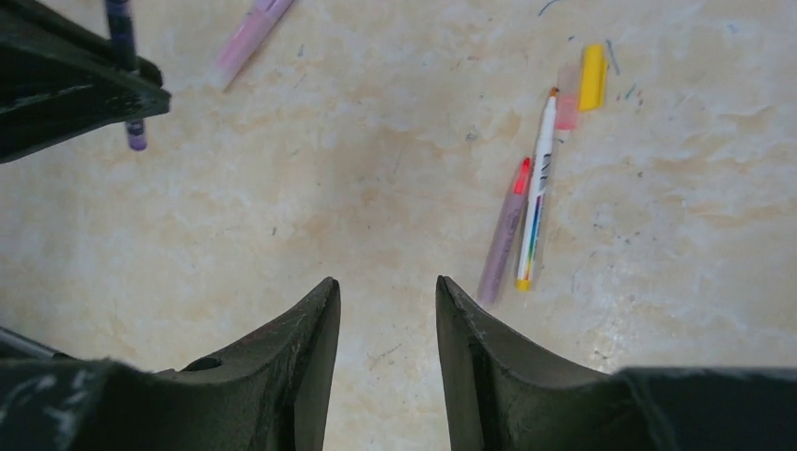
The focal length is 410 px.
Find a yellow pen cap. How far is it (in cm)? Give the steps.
Position in the image: (591, 76)
Edges: (590, 109), (596, 44)
Size in pixels = √((596 − 590)² + (109 − 44)²) = 65 px
Real size ≈ 4.2 cm
Depth = focal length × real size ÷ size in pixels = 410 × 4.2 ÷ 65 = 26.5 cm
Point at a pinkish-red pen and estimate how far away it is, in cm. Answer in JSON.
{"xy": [502, 234], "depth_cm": 27.0}
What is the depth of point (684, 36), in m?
0.250
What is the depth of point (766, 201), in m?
0.237
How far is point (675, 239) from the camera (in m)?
0.250
